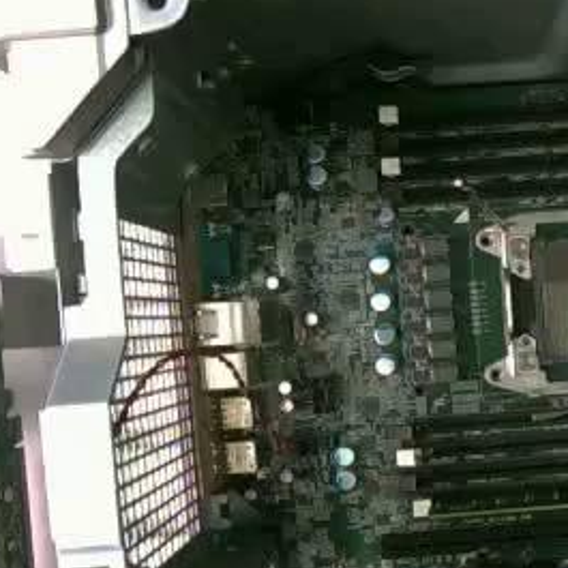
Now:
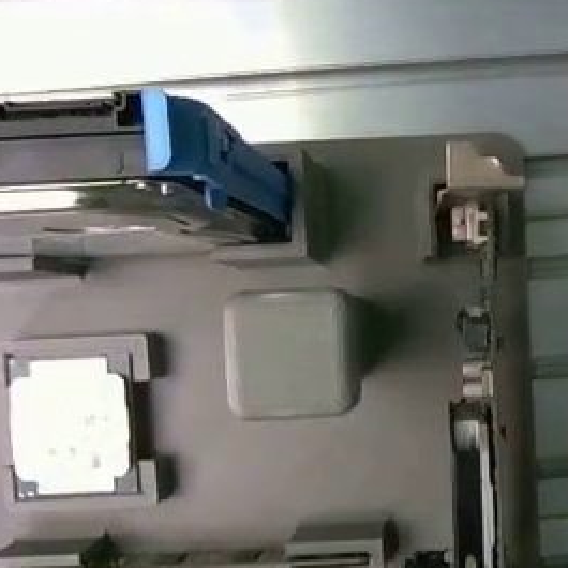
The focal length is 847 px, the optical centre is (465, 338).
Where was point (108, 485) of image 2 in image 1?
out of view
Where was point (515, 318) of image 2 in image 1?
hidden
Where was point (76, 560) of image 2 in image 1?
out of view
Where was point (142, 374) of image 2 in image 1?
out of view
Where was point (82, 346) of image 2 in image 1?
out of view
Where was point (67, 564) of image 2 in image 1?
out of view
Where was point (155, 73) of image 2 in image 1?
out of view
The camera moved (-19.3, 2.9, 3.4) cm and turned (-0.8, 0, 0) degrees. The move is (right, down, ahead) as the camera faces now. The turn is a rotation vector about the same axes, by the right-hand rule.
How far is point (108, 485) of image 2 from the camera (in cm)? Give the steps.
In image 1: out of view, so can't triangulate
Depth ≈ 31.1 cm
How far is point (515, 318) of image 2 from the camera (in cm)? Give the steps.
In image 1: hidden, so can't triangulate
Depth ≈ 33.0 cm
